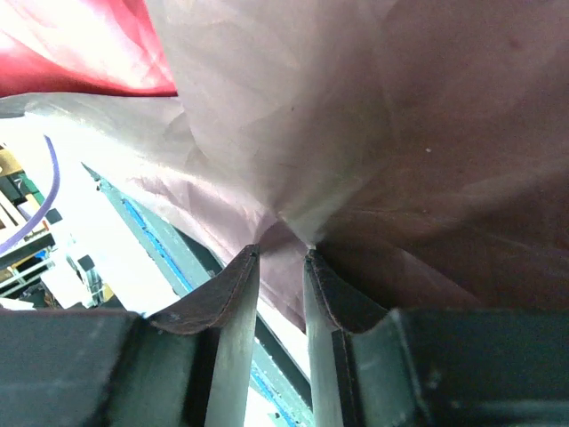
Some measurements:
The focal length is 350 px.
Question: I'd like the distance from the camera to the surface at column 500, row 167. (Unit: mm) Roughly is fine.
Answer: 81

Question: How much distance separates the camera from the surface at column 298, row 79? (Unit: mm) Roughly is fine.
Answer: 103

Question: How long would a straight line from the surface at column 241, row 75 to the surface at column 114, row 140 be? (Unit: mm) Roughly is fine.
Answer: 105

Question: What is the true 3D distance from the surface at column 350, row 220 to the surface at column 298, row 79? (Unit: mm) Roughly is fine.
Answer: 49

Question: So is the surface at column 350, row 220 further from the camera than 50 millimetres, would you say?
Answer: Yep.

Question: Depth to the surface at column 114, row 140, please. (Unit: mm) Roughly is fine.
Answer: 188

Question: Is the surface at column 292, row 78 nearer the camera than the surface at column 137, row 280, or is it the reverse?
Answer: surface at column 292, row 78

